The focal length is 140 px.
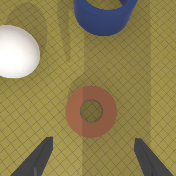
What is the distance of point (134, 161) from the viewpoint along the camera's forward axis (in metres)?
0.199

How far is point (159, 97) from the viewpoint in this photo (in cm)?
21.7

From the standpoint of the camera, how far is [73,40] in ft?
0.762

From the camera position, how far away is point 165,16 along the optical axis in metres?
0.244

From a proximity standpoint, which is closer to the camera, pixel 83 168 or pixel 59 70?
pixel 83 168

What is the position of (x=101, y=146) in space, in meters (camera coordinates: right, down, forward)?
(0.019, 0.085, 0.202)

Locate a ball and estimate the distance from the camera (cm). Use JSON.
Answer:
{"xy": [9, 51], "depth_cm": 16.0}

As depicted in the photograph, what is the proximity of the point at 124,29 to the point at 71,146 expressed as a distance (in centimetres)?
20.7

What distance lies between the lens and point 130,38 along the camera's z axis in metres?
0.235

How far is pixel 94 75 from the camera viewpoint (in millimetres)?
222

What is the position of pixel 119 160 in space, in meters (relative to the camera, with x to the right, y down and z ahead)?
(0.045, 0.104, 0.199)

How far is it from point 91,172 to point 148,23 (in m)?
0.256

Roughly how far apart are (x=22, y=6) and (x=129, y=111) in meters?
0.246

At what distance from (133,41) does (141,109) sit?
11.4cm

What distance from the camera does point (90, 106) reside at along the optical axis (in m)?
0.213

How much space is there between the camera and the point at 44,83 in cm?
21.8
